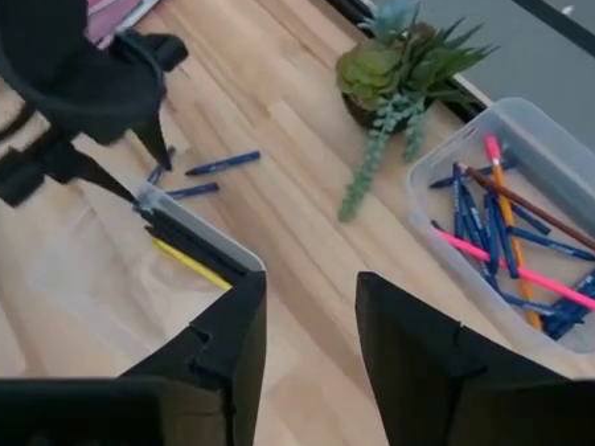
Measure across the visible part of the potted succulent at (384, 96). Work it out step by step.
Physical size ≈ 11.2 cm
Opposite edges: (342, 55), (422, 134)
Size in the image = √((422 - 342)² + (134 - 55)²) = 112 px
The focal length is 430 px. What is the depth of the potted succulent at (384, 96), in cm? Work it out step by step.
Depth = focal length · physical size / size in the image = 430 · 11.2 / 112 = 43.0 cm
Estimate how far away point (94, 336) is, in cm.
44.1
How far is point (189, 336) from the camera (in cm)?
7.0
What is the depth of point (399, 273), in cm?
42.3
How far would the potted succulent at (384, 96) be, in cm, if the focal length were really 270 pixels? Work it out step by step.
Depth = focal length · physical size / size in the image = 270 · 11.2 / 112 = 27.0 cm
